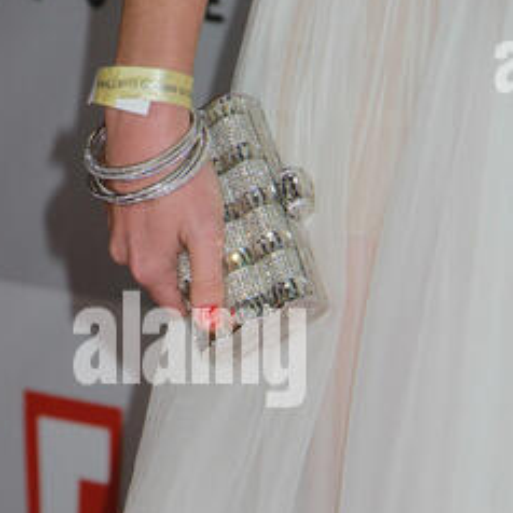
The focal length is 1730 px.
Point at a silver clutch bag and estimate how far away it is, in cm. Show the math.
Position in the image: (257, 216)
Edges: (236, 93), (274, 309)
Size in the image = sqrt((274 - 236)**2 + (309 - 93)**2) = 219 px
Physical size ~ 14.0 cm
Distance from the camera = focal length * physical size / size in the image = 1730 * 14.0 / 219 = 110.6 cm
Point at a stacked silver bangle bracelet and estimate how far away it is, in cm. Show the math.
Position in the image: (147, 167)
Edges: (87, 179), (208, 147)
Size in the image = sqrt((208 - 87)**2 + (179 - 147)**2) = 125 px
Physical size ~ 8.0 cm
Distance from the camera = focal length * physical size / size in the image = 1730 * 8.0 / 125 = 110.7 cm
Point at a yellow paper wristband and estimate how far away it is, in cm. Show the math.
Position in the image: (141, 87)
Edges: (93, 87), (192, 87)
Size in the image = 192 - 93 = 99 px
Physical size ~ 6.3 cm
Distance from the camera = focal length * physical size / size in the image = 1730 * 6.3 / 99 = 110.1 cm
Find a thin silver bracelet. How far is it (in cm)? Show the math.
Position in the image: (164, 182)
Edges: (106, 201), (208, 151)
Size in the image = sqrt((208 - 106)**2 + (201 - 151)**2) = 114 px
Physical size ~ 7.2 cm
Distance from the camera = focal length * physical size / size in the image = 1730 * 7.2 / 114 = 109.3 cm
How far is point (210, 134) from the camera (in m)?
1.121
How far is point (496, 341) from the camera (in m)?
1.075
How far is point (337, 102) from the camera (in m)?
1.129
